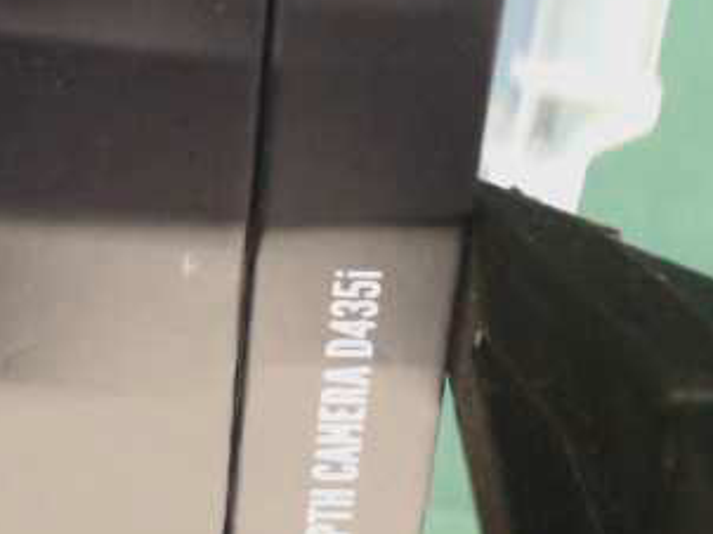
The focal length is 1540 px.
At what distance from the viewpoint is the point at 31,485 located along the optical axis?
6.07 inches

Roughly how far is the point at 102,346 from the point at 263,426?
18 mm

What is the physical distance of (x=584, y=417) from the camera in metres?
0.112

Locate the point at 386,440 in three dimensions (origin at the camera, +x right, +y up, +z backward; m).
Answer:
(0.003, -0.017, -0.155)

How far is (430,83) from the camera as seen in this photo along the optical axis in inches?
5.40

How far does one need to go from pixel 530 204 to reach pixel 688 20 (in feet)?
1.046

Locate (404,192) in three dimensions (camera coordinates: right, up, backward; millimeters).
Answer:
(4, 7, -142)

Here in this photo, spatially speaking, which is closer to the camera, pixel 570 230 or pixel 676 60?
pixel 570 230

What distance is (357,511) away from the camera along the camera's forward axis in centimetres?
15.9

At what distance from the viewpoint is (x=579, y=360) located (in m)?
0.112

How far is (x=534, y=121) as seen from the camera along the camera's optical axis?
27.7cm

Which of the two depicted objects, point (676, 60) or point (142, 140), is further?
point (676, 60)

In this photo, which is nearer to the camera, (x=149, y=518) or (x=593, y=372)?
(x=593, y=372)

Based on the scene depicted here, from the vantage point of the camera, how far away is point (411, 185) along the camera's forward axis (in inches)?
5.57

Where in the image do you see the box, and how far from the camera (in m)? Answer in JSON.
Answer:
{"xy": [234, 131], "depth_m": 0.137}

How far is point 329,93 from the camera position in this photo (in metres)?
0.136

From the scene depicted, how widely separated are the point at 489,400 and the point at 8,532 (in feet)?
0.176
